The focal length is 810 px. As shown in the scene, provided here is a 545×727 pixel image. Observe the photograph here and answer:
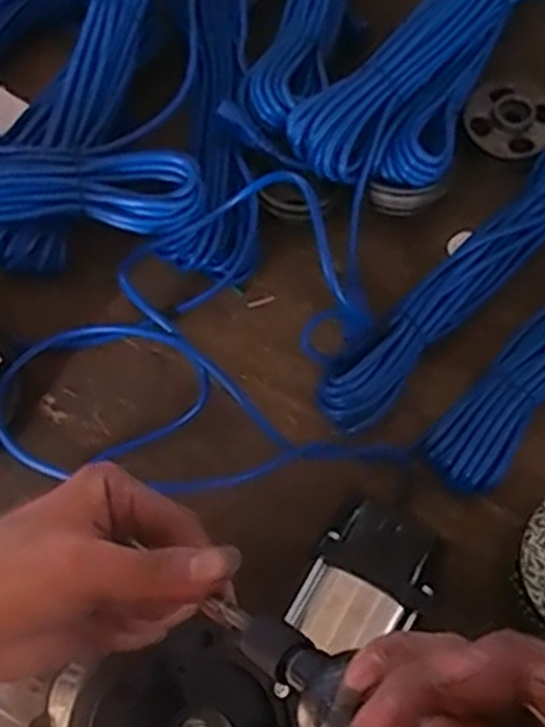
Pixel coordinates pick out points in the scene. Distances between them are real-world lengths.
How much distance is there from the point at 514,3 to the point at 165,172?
1.240 ft

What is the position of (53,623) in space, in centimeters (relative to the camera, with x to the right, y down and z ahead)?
(-8.8, 10.5, 31.2)

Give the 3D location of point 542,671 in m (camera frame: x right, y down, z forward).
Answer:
(0.068, 0.078, 0.197)

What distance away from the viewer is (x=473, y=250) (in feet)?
2.35

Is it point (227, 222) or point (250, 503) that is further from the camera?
point (227, 222)

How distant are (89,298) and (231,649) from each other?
0.44m

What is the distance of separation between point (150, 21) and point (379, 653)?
77.6cm

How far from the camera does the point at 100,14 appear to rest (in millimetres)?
783

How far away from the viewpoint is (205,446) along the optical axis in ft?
2.30

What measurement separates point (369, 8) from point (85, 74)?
0.977ft

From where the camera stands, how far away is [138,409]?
0.70 m

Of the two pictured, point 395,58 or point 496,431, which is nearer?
point 496,431

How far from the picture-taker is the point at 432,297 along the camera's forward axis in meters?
0.70

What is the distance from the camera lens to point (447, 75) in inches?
30.87

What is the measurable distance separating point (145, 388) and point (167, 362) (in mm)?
30

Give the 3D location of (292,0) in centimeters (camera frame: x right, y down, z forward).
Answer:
(1.8, -34.4, 84.8)

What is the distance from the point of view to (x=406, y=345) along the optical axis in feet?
2.23

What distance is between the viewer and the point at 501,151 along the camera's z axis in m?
0.80

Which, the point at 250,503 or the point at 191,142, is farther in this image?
the point at 191,142

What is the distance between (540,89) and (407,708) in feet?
2.57

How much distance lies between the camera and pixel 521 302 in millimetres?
757
